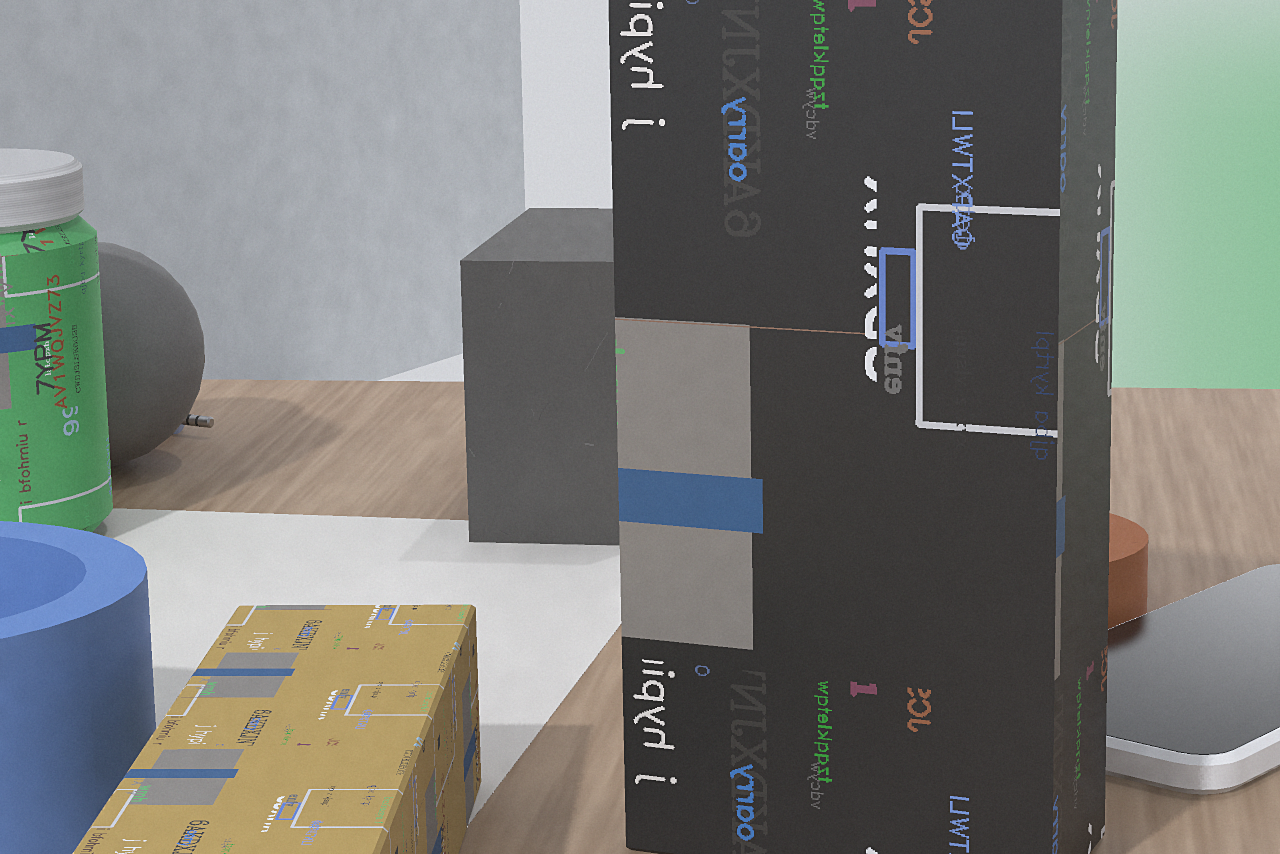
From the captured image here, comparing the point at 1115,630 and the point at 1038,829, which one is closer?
the point at 1038,829

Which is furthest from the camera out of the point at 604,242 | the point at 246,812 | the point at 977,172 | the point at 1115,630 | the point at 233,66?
the point at 233,66

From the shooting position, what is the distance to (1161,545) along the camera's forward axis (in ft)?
2.559

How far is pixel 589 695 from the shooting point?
664mm

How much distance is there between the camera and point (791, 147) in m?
0.526

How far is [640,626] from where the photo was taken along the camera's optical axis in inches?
21.94

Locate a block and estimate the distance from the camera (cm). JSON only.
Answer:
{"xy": [542, 380], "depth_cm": 78.2}

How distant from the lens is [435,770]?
20.95 inches

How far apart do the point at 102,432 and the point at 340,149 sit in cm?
474.9

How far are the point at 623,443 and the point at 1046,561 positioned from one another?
8.1 centimetres

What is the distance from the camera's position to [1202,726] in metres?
0.609

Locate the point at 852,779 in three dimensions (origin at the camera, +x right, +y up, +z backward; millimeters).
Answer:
(39, -64, -547)

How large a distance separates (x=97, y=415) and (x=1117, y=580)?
0.277 m

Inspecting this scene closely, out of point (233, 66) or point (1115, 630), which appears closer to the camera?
point (1115, 630)

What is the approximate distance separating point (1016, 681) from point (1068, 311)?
2.61 inches

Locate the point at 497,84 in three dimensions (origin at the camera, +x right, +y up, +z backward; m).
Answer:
(-0.282, 0.677, -5.942)

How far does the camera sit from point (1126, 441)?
2.947ft

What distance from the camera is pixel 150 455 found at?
2.967ft
